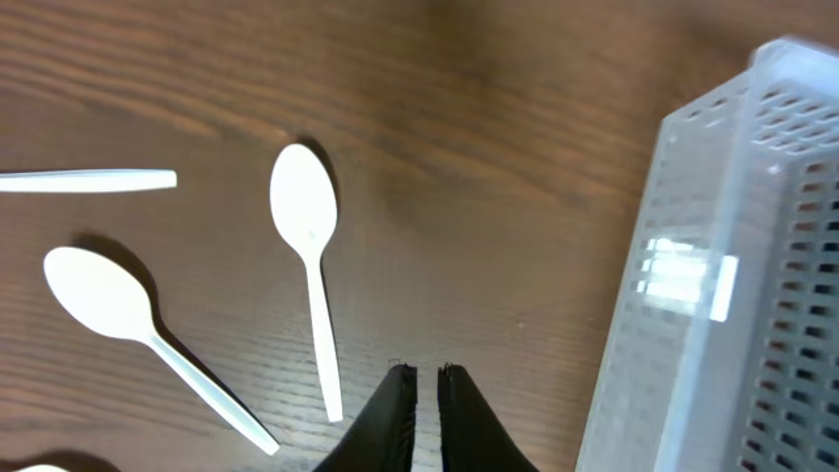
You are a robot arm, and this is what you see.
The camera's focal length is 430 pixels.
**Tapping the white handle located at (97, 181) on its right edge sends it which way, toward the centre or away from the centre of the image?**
Away from the centre.

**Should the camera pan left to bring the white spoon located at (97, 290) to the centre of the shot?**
Yes.

